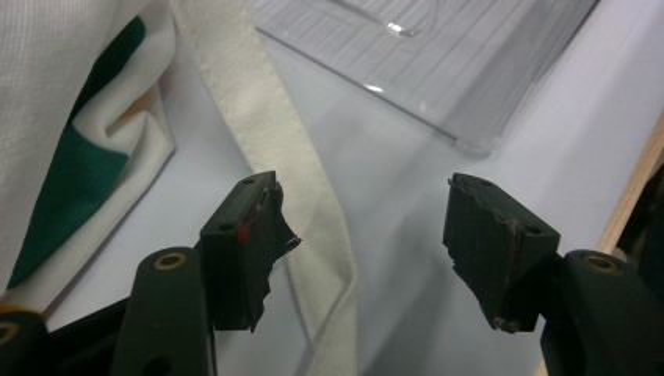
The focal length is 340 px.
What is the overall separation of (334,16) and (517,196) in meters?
0.120

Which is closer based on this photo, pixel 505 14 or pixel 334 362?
pixel 334 362

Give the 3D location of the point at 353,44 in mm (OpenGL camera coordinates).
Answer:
(10, 68, -160)

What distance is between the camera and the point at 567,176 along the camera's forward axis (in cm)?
12.3

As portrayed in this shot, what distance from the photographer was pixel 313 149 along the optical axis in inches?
4.81

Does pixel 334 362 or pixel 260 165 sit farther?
pixel 260 165

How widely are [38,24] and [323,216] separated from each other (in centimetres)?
8.9

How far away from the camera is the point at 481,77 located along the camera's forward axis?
14.6 cm

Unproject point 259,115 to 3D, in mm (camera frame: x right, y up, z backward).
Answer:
(-25, 25, -116)

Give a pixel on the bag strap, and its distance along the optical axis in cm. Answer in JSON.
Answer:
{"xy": [313, 206], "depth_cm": 12.0}

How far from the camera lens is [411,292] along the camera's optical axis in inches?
4.30

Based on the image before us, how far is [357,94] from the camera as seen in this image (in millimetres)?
146

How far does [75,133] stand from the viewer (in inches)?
3.91

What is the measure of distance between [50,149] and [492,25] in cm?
17.8

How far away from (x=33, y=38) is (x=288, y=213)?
0.255 feet

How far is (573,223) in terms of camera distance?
0.378ft

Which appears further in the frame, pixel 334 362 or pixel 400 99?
pixel 400 99

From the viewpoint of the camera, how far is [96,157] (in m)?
0.106
